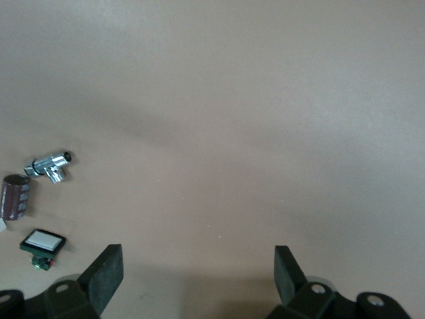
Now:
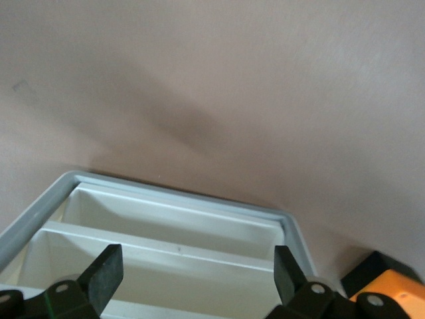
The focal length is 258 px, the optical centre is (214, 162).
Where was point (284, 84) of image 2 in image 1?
[310, 267]
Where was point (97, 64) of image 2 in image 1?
[193, 277]
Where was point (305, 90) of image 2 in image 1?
[324, 268]
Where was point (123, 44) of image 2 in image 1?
[208, 266]
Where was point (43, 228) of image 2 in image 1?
out of view
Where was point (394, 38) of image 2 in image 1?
[369, 236]
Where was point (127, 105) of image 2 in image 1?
[213, 294]
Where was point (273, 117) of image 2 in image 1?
hidden
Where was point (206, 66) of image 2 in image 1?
[260, 267]
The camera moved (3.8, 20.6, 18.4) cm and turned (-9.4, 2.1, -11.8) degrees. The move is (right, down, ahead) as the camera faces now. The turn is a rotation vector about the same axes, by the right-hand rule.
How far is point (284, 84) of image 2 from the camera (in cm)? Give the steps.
In image 1: (310, 267)
Lens distortion: small
Without the rotation = (310, 267) rotated by (9.4, -2.1, 11.8) degrees = (277, 235)
Disparity in y = 235 - 84 = 151 px
Pixels from centre = 235 - 162 = 73 px
Depth = (focal length * move down - pixels from centre * move ahead) / disparity = (258 * 20.6 - 73 * 18.4) / 151 = (5314.8 - 1343.2) / 151 = 3971.6 / 151 = 26.3 cm
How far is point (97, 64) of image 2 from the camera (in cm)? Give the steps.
In image 1: (193, 277)
Lens distortion: small
Without the rotation = (193, 277) rotated by (9.4, -2.1, 11.8) degrees = (167, 223)
Disparity in y = 223 - 64 = 159 px
Pixels from centre = 223 - 162 = 61 px
Depth = (focal length * move down - pixels from centre * move ahead) / disparity = (258 * 20.6 - 61 * 18.4) / 159 = (5314.8 - 1122.4) / 159 = 4192.4 / 159 = 26.4 cm
